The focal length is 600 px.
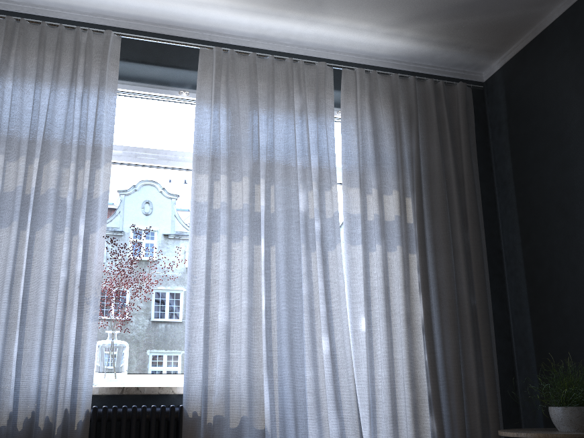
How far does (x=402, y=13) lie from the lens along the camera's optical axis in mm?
3621

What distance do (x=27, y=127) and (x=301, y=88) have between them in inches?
61.0

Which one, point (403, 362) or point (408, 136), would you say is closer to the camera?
point (403, 362)

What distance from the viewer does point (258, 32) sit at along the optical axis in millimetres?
3785

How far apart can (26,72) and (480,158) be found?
2882 mm

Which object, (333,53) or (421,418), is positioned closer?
(421,418)

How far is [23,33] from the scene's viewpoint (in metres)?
3.23

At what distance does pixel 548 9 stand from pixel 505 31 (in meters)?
0.28

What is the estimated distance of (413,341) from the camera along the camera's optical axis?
3.33 meters

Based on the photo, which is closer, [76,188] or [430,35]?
[76,188]

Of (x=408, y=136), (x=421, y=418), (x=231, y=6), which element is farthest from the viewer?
(x=408, y=136)

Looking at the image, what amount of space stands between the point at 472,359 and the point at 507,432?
0.72 metres

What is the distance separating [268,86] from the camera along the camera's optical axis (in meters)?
3.57

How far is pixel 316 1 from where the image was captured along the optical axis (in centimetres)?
350

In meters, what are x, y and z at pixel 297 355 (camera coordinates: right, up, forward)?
(0.03, -0.72, 3.10)

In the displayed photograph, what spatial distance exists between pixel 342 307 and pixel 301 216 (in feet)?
1.85

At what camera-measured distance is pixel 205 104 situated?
345cm

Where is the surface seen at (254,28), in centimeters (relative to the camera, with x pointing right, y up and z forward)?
(-24, 119, 374)

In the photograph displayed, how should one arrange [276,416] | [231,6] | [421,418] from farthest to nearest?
[231,6], [421,418], [276,416]

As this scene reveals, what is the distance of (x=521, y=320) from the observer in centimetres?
368

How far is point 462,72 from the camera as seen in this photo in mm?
4237

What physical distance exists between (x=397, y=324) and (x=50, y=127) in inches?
84.9

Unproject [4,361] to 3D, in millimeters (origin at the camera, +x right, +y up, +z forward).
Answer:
(-1329, -661, 2738)
